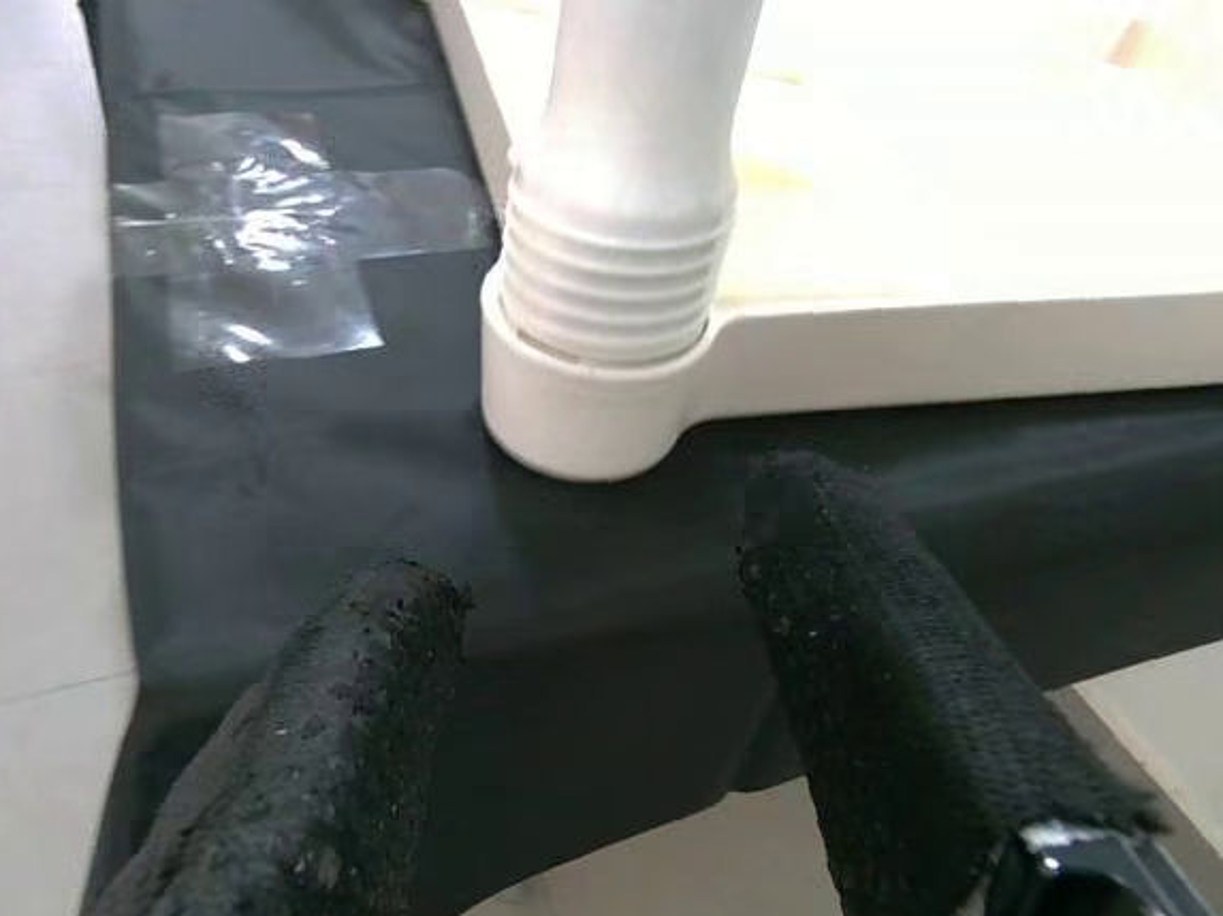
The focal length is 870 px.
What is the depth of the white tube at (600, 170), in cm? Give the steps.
Real span ≈ 4.1 cm
Endpoints: (518, 159), (733, 189)
Apparent span = √((733 − 518)² + (189 − 159)²) = 217 px
Depth = focal length × real span / apparent span = 870 × 4.1 / 217 = 16.4 cm
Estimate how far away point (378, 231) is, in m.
0.26
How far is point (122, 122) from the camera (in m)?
0.29
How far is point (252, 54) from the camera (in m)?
0.33
